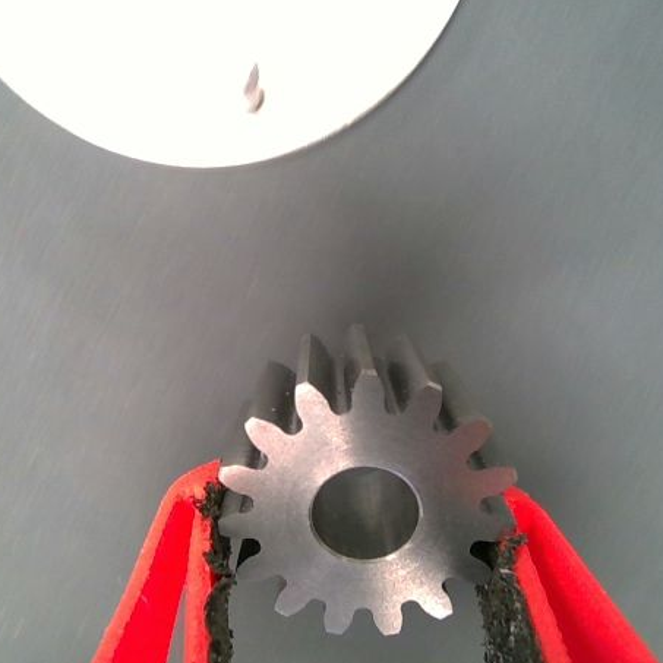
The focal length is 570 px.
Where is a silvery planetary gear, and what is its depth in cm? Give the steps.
Position in the image: (362, 499)
Opposite edges: (245, 429), (482, 541)
Span in pixels = sqrt((482 - 245)**2 + (541 - 429)**2) = 262 px
True span ~ 3.7 cm
Depth = focal length * true span / span in pixels = 570 * 3.7 / 262 = 8.0 cm
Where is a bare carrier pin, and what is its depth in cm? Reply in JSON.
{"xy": [255, 88], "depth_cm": 13.5}
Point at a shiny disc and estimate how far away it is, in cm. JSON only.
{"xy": [196, 68], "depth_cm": 13.4}
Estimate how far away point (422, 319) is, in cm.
15.6
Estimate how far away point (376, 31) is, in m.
0.135
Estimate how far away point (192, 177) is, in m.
0.146
